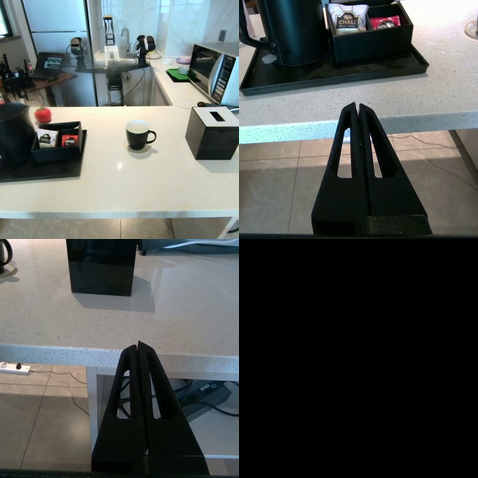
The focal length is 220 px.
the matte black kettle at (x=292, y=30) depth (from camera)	41.4 cm
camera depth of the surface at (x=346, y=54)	45.6 cm
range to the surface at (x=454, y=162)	133.6 cm
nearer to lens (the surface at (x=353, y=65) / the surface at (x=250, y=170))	The surface at (x=353, y=65)
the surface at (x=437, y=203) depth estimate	116.7 cm
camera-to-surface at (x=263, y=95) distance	39.6 cm
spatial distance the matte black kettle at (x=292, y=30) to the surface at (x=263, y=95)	14.0 cm
